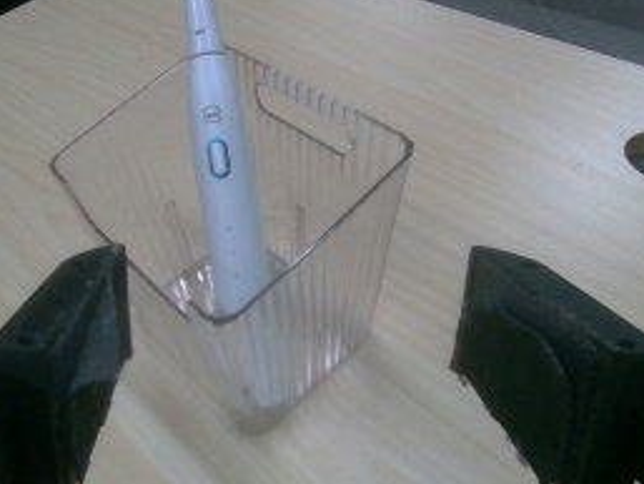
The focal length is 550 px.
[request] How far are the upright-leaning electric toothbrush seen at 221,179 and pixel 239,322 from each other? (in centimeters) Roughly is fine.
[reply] 8
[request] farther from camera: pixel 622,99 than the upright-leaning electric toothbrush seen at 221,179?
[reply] yes
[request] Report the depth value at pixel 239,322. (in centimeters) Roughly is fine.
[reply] 16
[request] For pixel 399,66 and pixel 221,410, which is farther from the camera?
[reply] pixel 399,66
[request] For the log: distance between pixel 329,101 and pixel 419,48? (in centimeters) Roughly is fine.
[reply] 26
